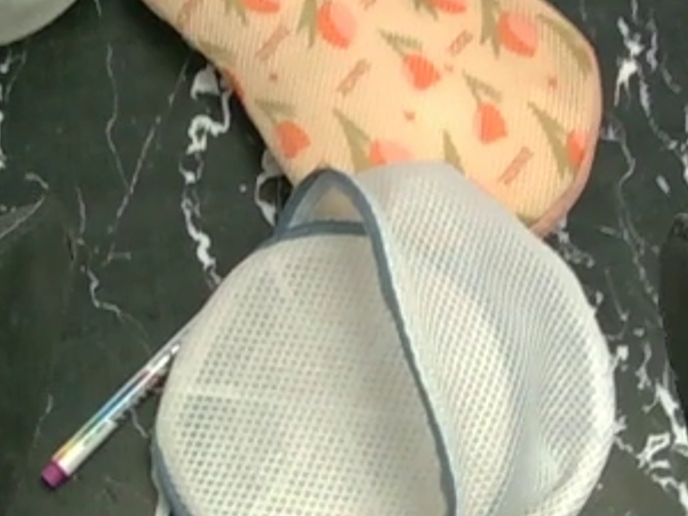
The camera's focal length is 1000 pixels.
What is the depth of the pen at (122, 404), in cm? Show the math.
True size ~ 7.8 cm
Edges: (44, 482), (176, 351)
Size in the image = sqrt((176 - 44)**2 + (482 - 351)**2) = 186 px
Distance = focal length * true size / size in the image = 1000 * 7.8 / 186 = 41.9 cm
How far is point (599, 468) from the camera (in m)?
0.44
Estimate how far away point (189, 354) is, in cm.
44.3
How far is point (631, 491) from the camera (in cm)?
47.2
